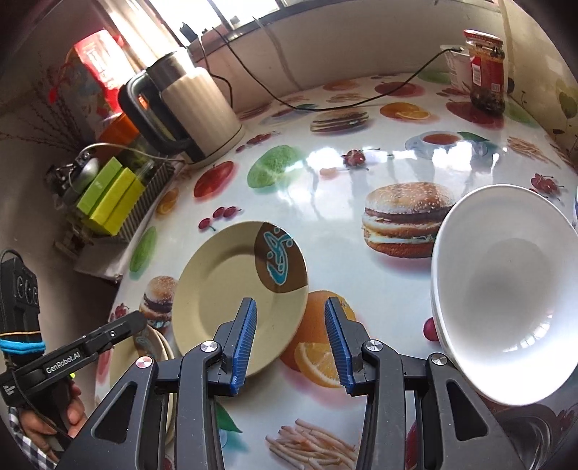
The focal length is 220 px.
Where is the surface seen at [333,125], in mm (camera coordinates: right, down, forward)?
(68, -180, 293)

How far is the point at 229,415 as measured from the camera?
0.140m

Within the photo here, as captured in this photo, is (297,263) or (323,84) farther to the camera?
(323,84)

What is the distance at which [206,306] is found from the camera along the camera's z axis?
0.199m

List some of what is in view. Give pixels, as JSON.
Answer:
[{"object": "red-lidded jar", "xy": [485, 68]}, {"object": "white bowl", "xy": [506, 289]}]

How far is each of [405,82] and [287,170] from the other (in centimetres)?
32.9

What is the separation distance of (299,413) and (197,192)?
342 millimetres

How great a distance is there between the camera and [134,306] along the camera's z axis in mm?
268

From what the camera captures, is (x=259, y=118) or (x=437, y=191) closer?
(x=437, y=191)

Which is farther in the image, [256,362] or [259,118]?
[259,118]

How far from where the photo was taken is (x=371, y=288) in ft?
0.508

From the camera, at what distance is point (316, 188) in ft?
0.766

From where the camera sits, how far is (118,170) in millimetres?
392

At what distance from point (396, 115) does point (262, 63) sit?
0.357 metres

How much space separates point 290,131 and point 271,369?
335 mm

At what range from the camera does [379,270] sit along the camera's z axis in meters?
0.159

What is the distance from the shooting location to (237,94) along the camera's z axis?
18.53 inches

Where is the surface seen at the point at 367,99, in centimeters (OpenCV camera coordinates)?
(13.7, -25.6, 31.0)
